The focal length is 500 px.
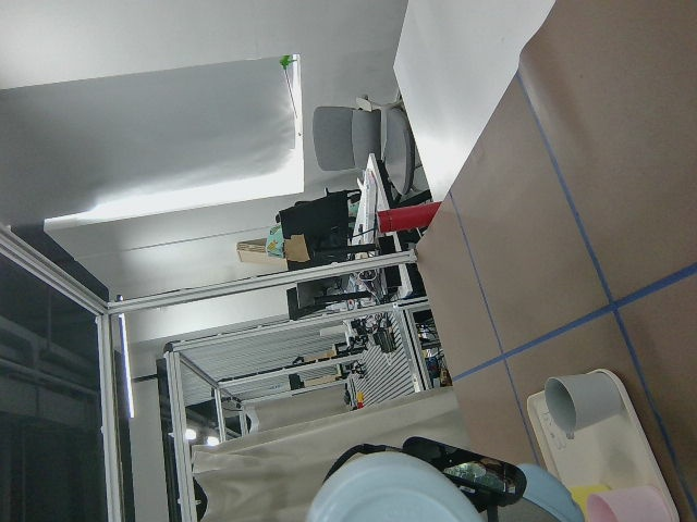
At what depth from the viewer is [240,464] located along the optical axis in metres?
1.839

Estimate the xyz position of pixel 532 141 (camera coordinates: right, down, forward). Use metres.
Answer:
(0.291, -0.188, 0.806)

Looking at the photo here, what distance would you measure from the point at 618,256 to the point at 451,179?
80.5cm

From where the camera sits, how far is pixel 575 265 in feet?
2.459

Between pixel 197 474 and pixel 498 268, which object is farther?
pixel 197 474

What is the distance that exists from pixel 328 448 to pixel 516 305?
1191mm

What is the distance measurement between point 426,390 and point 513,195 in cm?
126.2

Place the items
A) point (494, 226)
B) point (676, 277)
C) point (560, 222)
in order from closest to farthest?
point (676, 277)
point (560, 222)
point (494, 226)

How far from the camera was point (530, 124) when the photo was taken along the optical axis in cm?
80.1

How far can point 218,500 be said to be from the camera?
180.4 centimetres

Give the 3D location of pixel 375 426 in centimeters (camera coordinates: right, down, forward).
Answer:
(9.6, 63.7, 191.1)

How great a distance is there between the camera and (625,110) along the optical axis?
595mm

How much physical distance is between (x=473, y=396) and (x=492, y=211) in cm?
53.2

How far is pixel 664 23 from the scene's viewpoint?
51.8 centimetres

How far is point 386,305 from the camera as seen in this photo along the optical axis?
2148 mm

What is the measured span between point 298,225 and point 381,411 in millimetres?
910

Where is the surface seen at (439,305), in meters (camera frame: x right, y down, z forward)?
(0.252, 0.129, 1.416)

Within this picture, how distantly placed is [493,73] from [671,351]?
2.355 feet

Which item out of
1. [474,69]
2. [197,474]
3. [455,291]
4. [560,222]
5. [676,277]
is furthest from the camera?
[197,474]

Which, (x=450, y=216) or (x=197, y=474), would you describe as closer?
(x=450, y=216)

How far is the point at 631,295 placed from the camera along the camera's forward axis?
0.644 m

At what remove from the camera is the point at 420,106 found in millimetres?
1570

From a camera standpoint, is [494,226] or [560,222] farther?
[494,226]
